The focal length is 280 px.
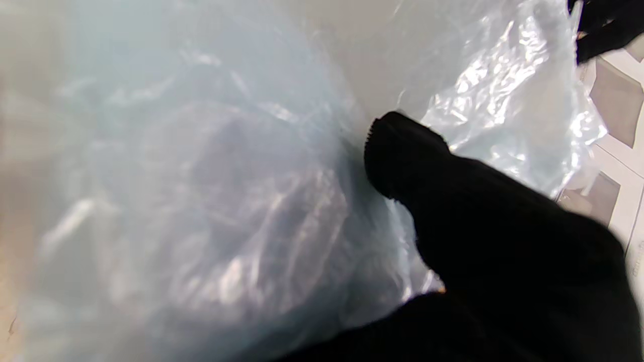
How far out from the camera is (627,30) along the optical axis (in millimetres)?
192

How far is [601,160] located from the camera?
517 millimetres

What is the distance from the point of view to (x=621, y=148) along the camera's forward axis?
53.0 centimetres
